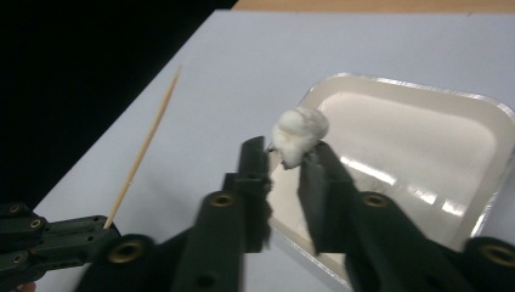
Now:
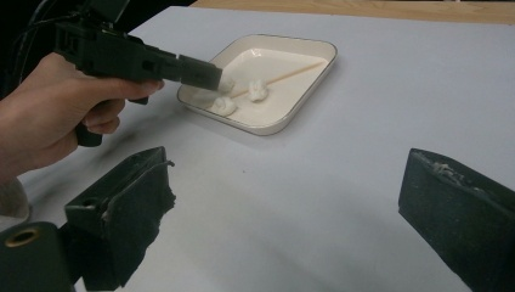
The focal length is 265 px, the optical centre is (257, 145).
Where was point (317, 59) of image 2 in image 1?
[463, 122]
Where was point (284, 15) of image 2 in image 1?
[377, 19]
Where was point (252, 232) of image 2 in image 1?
out of view
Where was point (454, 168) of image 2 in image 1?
on the gripper
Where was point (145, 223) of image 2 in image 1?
on the gripper
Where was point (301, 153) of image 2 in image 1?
out of view
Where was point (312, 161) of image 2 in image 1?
out of view
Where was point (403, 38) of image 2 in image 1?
out of view
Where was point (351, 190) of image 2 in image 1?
out of view
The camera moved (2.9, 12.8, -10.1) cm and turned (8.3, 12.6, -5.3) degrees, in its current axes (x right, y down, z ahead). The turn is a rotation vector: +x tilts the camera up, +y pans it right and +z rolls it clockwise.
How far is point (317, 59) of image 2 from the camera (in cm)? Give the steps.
Same point in image 1: (463, 122)
Lens distortion: small
Corrected for the turn = (463, 122) rotated by (-8.3, -12.6, 5.3) degrees = (382, 175)
Disparity in y = 175 - 59 = 116 px
Pixels from centre = 175 - 145 = 30 px
Depth = (focal length × move down - pixels from centre × move ahead) / disparity = (265 × 12.8 - 30 × (-10.1)) / 116 = (3392 - (-303)) / 116 = 3695 / 116 = 31.9 cm
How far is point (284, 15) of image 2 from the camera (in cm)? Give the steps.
Same point in image 1: (377, 19)
Lens distortion: small
Corrected for the turn = (377, 19) rotated by (-8.3, -12.6, 5.3) degrees = (316, 78)
Disparity in y = 78 - 15 = 63 px
Pixels from centre = 78 - 145 = -67 px
Depth = (focal length × move down - pixels from centre × move ahead) / disparity = (265 × 12.8 - (-67) × (-10.1)) / 63 = (3392 - 676.7) / 63 = 2715.3 / 63 = 43.1 cm
